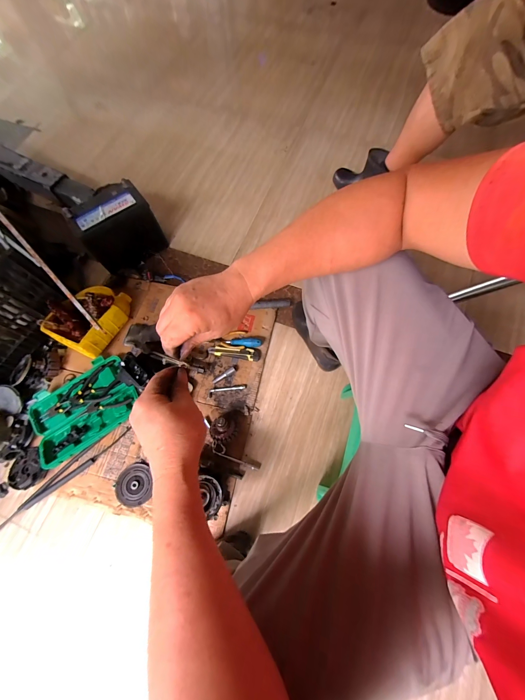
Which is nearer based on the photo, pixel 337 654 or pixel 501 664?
pixel 501 664

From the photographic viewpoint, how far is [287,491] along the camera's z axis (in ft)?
2.36

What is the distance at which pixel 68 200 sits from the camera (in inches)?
39.93

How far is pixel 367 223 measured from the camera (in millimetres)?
299

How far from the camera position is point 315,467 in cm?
72.7

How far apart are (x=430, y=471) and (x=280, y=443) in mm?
490

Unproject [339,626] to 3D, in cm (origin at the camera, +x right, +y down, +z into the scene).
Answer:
(7.5, 26.8, 25.6)

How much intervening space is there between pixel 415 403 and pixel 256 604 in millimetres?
298

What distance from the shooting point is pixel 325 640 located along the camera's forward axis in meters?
0.24

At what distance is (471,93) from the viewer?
2.019 ft

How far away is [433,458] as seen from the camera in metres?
0.31

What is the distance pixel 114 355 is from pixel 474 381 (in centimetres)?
90.8

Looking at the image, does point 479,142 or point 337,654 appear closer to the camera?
point 337,654

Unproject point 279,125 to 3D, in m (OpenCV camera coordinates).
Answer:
(0.077, -1.050, 1.235)

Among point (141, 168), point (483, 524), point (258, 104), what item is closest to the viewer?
point (483, 524)

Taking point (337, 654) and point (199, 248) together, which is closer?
point (337, 654)

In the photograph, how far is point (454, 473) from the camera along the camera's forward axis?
0.28 m

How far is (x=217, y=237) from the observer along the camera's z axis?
39.55 inches

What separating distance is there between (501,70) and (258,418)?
968 mm

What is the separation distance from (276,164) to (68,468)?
131.7cm

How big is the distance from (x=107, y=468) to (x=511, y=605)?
851mm

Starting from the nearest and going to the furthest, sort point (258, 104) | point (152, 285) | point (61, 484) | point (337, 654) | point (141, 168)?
1. point (337, 654)
2. point (61, 484)
3. point (152, 285)
4. point (141, 168)
5. point (258, 104)

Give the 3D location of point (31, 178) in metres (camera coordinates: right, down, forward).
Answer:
(-0.872, -0.647, 0.998)
